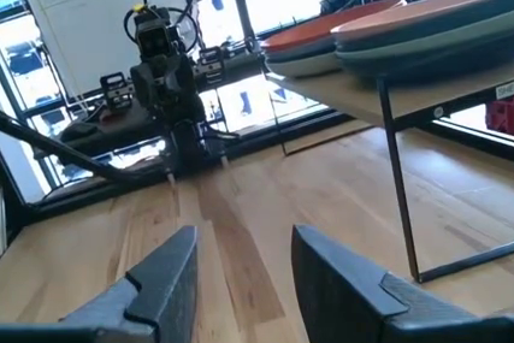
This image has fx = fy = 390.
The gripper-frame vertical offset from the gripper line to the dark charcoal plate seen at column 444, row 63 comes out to 1.2 inches up.
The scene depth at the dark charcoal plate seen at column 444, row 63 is 12.3 inches.
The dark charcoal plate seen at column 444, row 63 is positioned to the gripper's right.
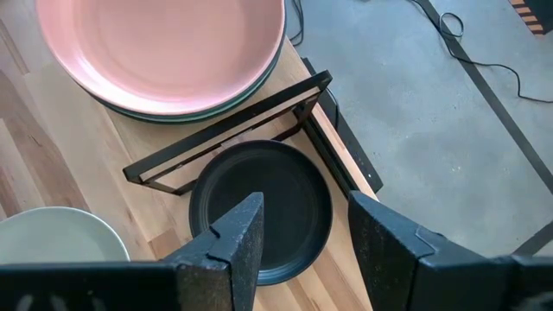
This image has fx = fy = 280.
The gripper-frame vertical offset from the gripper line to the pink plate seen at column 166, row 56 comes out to 2.0 inches up.
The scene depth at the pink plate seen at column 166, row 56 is 10.5 inches.
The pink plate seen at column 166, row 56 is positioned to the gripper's left.
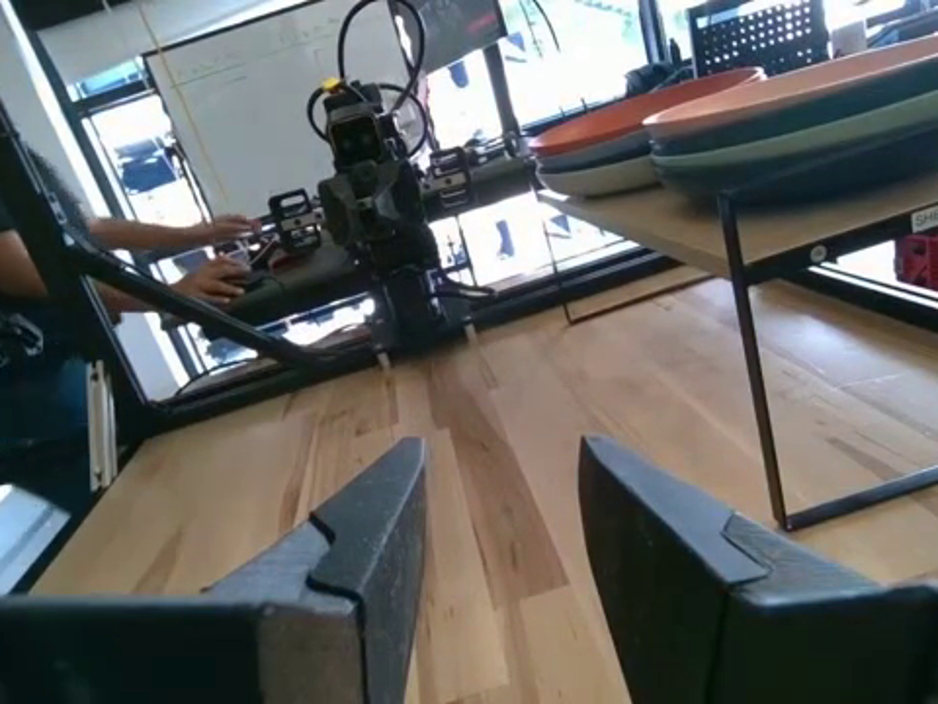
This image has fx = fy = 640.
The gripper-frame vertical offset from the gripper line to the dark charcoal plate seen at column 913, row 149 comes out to 1.6 inches up.
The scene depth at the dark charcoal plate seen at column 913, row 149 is 11.6 inches.
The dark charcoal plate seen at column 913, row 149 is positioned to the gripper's right.
